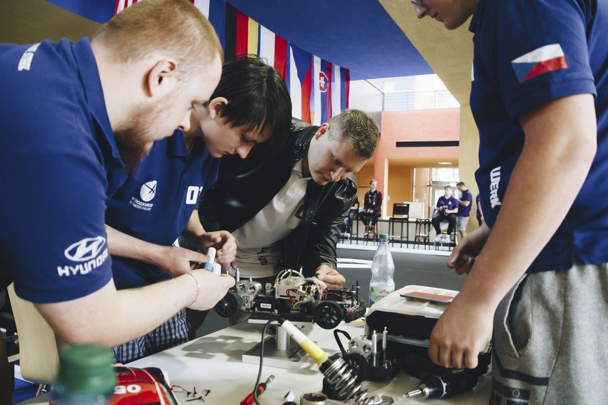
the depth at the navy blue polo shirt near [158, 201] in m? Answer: It's roughly 1.41 metres from the lens.
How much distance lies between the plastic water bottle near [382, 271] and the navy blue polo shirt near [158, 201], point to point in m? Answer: Close to 1.07 metres.
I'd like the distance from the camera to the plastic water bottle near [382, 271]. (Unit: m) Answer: It's about 2.21 metres away.
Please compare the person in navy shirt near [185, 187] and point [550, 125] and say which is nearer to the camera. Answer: Point [550, 125] is in front.
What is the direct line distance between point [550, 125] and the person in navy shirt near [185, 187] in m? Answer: Straight line: 0.86 metres.
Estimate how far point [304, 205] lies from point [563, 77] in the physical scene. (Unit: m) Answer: Best guess: 1.15 metres.
